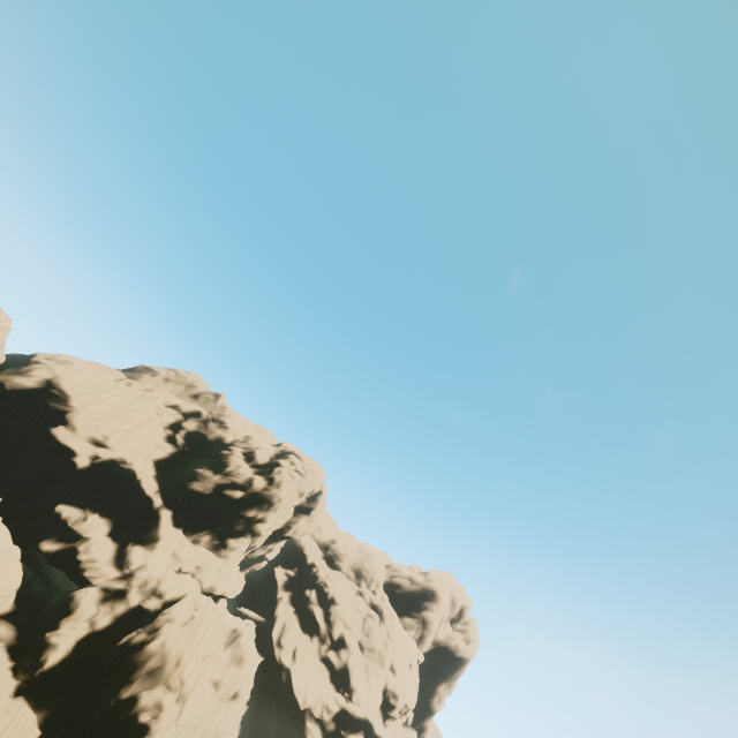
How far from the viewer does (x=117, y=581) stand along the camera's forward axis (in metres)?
33.0

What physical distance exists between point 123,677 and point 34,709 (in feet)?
18.1

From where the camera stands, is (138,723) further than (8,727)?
Yes

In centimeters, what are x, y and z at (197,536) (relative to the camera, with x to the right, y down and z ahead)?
(-1908, 1870, 4112)

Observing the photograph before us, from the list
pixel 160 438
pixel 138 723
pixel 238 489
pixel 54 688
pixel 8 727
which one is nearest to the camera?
pixel 8 727

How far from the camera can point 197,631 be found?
112 ft

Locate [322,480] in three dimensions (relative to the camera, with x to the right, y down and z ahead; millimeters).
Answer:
(-6925, 16501, 54719)

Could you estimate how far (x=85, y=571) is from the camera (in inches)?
1282

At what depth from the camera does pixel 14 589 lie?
29641 mm

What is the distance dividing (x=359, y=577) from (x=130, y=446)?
4561 centimetres

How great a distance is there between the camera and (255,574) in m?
63.1

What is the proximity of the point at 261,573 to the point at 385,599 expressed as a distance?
21.8 m

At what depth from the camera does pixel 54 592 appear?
34031 millimetres

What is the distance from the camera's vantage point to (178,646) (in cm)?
3222

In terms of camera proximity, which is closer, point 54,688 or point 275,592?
point 54,688

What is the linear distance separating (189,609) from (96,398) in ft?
85.2

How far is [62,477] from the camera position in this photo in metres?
38.2

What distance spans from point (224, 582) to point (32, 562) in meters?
17.5

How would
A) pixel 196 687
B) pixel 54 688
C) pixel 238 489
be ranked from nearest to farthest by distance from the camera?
pixel 54 688 → pixel 196 687 → pixel 238 489

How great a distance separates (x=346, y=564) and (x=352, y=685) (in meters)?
22.0

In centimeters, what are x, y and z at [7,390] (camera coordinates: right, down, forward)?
(-3796, 224, 3875)

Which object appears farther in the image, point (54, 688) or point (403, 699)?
point (403, 699)

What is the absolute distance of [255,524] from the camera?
4459 cm
